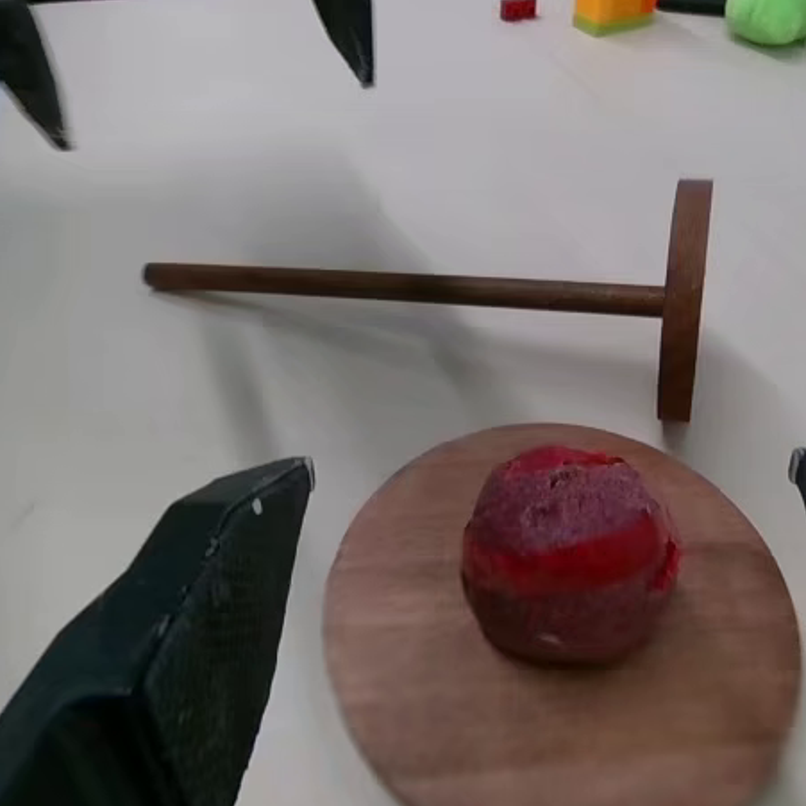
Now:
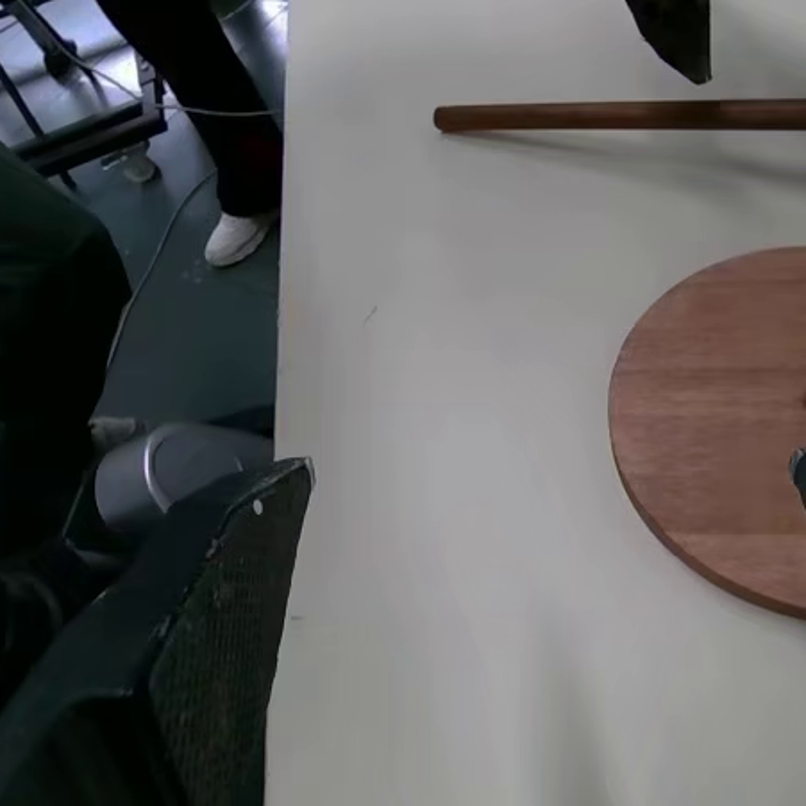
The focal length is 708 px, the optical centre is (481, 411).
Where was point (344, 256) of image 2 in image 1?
[7, 430]
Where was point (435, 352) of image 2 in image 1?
[113, 552]
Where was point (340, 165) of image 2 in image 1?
[20, 321]
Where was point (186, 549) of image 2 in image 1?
on the gripper
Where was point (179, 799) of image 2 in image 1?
on the gripper
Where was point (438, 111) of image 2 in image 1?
[149, 267]
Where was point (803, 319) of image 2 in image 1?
hidden
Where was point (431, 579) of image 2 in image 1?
out of view
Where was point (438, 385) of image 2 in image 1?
hidden
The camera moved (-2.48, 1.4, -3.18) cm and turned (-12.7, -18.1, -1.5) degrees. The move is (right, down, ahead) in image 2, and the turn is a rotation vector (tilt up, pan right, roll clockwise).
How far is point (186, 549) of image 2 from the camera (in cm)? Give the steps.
Match in image 1: it moves with the camera, so can't triangulate
Depth ≈ 6.9 cm
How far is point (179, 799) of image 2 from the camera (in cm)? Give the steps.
Match in image 1: it moves with the camera, so can't triangulate
Depth ≈ 6.1 cm
